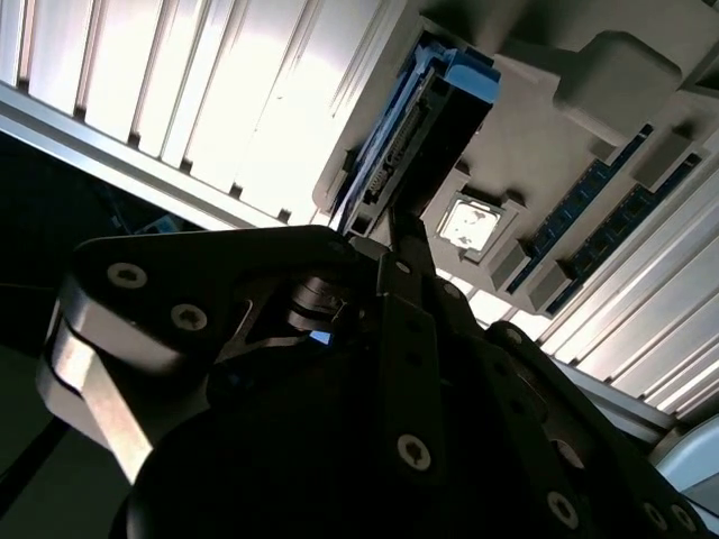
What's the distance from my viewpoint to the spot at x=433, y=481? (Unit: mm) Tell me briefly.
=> The distance between the lens and the spot at x=433, y=481 is 63 mm.
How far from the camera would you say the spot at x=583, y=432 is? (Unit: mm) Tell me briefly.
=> In this image, the depth of the spot at x=583, y=432 is roughly 101 mm.
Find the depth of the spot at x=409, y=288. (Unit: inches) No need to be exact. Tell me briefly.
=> The spot at x=409, y=288 sits 5 in from the camera.
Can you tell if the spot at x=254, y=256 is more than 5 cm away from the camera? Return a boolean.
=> true
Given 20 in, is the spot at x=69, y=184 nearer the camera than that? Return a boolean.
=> false
